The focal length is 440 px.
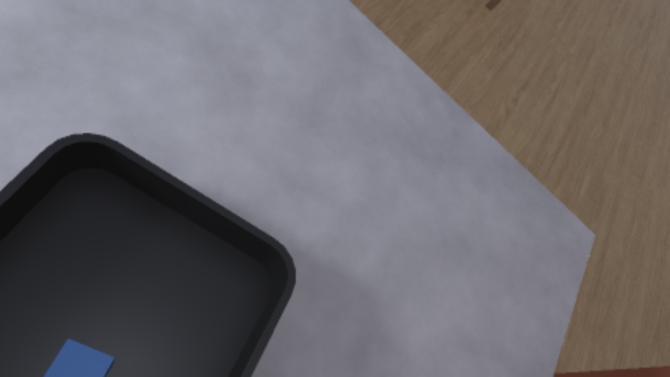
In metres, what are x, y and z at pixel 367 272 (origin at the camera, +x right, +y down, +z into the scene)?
(0.025, 0.066, 0.336)

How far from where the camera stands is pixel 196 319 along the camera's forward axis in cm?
26.7

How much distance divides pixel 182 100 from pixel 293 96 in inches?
3.68

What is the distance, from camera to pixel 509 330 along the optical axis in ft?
1.223

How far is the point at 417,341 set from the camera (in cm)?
33.0

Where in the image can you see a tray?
(39, 288)

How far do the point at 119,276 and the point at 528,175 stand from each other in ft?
1.315

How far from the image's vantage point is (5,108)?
0.273 m

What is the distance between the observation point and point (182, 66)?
1.122 feet

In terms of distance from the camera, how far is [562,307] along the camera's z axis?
412 millimetres

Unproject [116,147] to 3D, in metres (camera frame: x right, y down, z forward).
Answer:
(-0.128, -0.024, 0.255)

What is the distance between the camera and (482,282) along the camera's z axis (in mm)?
382

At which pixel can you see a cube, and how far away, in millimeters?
(77, 373), 210 millimeters

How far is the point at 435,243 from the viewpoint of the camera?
0.378 m
